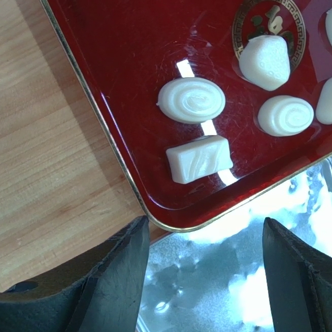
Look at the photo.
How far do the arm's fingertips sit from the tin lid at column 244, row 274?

10.7 cm

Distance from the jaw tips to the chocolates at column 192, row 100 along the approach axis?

7.2 cm

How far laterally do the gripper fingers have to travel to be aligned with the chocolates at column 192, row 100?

0.8 cm to the left

